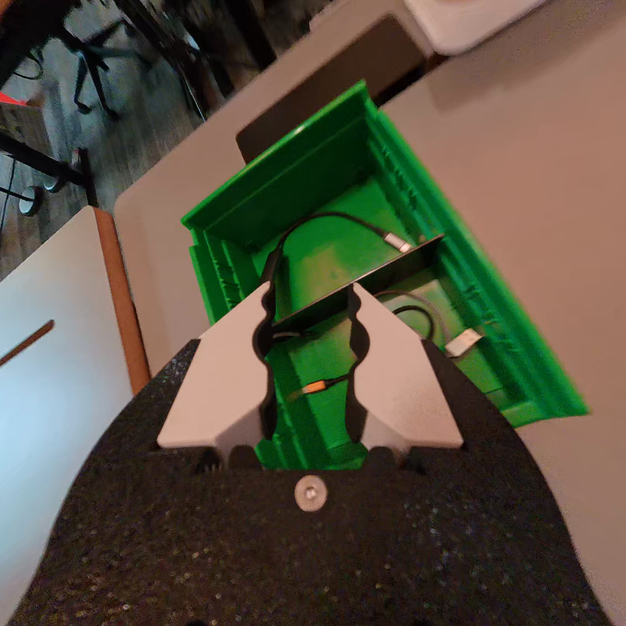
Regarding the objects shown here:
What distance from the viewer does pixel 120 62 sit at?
6.045ft

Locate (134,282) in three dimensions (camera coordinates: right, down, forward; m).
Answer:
(-0.298, -0.052, 0.439)

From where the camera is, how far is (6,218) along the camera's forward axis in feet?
7.274

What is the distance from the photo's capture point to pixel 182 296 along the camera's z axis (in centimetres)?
39.8

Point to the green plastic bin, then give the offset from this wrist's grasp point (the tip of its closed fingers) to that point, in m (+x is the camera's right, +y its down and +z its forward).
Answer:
(528, 365), offset (0.140, 0.049, 0.017)

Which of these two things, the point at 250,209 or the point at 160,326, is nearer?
the point at 250,209

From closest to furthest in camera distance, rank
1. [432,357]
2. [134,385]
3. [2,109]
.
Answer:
[432,357], [134,385], [2,109]

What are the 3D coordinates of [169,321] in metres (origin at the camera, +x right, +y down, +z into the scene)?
(-0.219, 0.013, 0.400)

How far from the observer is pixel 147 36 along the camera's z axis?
50.36 inches

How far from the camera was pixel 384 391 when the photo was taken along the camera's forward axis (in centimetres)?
7.5

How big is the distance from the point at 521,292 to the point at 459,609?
276 millimetres

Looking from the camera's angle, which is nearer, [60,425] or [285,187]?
[285,187]

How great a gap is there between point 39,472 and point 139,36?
8.743 feet

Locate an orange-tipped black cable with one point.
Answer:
(313, 387)

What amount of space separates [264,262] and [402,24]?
0.337 meters

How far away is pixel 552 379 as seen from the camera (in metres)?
0.154

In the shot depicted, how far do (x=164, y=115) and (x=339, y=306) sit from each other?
2.013 metres

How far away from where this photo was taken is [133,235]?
1.492 ft

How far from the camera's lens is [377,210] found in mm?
302
